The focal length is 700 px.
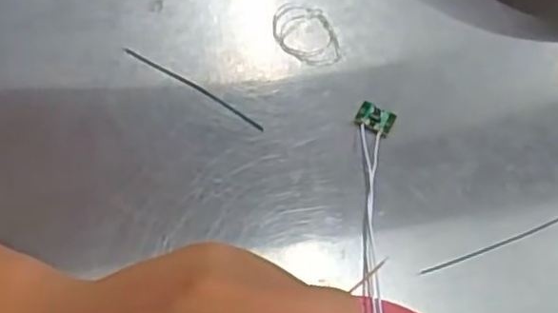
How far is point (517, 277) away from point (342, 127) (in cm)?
9.8

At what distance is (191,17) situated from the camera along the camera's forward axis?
12.95 inches

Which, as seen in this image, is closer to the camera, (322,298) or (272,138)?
(322,298)

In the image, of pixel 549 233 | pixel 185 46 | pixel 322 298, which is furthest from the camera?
pixel 185 46

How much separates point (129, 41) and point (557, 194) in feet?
0.67

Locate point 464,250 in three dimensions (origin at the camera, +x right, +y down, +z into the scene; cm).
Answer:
(7.8, 4.0, 28.8)

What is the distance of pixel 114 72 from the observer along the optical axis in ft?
1.05

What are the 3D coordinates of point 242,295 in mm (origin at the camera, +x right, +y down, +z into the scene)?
(-11, 43, 215)

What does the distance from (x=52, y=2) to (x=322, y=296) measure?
196mm

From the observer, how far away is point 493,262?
28.6 cm

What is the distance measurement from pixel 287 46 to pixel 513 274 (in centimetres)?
14.3

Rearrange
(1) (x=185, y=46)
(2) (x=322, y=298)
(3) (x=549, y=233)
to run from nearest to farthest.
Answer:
(2) (x=322, y=298), (3) (x=549, y=233), (1) (x=185, y=46)

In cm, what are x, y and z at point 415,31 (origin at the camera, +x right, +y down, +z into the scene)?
(6.6, -6.0, 33.2)

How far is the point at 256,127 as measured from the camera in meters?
0.31

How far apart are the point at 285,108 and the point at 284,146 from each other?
17 millimetres

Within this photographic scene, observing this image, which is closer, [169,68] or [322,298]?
[322,298]

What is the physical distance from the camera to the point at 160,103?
0.32 meters

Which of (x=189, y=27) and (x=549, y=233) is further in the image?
(x=189, y=27)

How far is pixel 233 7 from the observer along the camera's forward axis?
33.2 centimetres

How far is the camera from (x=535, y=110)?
1.031 feet

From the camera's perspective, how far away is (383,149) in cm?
30.4

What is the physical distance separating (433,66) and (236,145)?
3.91 inches

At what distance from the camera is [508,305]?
10.97 inches
